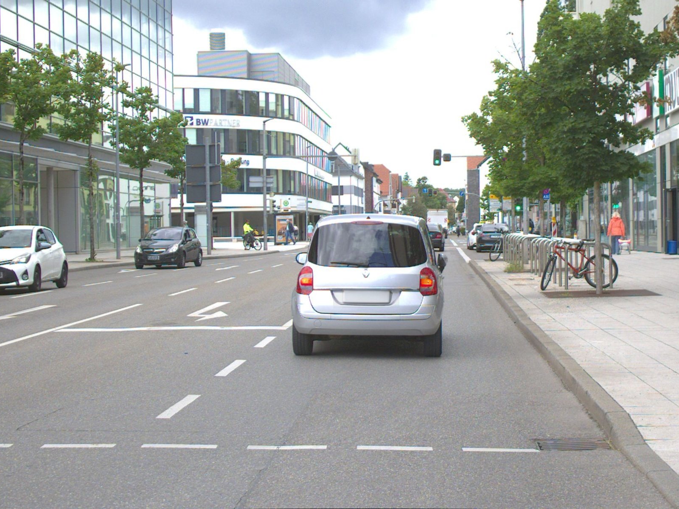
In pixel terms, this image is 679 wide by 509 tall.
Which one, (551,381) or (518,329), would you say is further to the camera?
(518,329)

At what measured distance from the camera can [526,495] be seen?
8.00 metres

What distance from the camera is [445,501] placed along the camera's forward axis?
25.8ft

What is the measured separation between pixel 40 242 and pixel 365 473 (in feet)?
81.4

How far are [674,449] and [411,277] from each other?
240 inches

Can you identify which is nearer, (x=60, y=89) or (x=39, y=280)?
(x=39, y=280)

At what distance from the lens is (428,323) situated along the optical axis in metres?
15.1

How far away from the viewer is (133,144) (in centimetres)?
6549

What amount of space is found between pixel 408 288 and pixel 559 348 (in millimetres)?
1815

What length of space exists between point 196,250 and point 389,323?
3579cm

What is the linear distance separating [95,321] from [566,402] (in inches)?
411

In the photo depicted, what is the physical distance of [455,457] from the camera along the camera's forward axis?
9190 millimetres

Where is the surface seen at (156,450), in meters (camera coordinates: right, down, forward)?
(-1.18, 1.25, 9.39)

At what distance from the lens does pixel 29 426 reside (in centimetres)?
1044

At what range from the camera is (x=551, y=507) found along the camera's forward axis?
7.65 metres

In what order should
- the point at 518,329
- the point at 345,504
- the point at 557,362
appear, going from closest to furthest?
the point at 345,504 → the point at 557,362 → the point at 518,329

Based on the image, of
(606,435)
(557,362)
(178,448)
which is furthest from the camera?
(557,362)

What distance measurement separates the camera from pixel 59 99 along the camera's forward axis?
46606mm

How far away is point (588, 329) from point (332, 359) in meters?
4.10

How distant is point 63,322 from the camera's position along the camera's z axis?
2082 cm

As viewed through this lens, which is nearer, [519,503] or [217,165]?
[519,503]

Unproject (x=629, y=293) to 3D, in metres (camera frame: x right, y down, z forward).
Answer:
(5.06, 0.67, 25.30)

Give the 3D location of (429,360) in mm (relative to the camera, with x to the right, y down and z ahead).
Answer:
(942, 1104, 15221)
